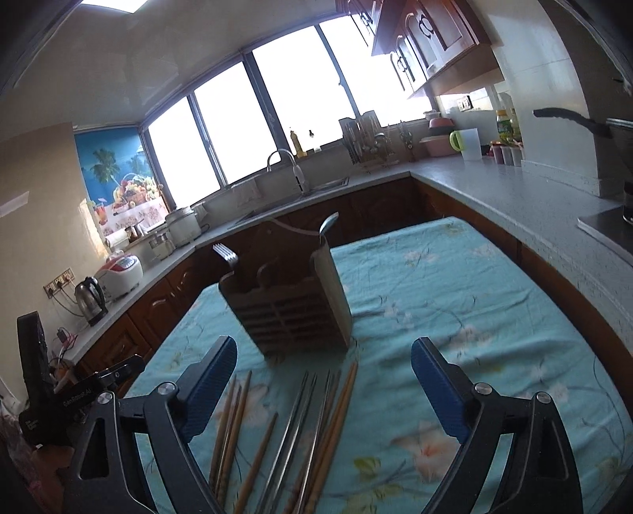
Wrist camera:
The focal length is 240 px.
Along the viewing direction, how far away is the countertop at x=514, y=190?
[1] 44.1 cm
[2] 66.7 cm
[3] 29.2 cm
1

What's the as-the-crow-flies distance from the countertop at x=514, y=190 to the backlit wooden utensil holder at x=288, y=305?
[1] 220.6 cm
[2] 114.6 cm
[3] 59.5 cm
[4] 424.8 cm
3

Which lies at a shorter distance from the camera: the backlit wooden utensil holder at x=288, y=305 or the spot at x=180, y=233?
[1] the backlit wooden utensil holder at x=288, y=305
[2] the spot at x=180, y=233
1

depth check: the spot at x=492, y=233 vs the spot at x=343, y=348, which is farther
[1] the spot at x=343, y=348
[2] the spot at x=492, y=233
2

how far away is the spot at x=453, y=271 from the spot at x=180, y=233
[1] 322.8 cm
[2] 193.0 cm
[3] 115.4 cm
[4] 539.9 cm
2

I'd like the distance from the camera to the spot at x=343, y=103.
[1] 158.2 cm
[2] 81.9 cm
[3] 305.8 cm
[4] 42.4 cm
1

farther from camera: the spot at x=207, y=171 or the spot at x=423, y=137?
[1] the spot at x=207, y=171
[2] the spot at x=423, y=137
1

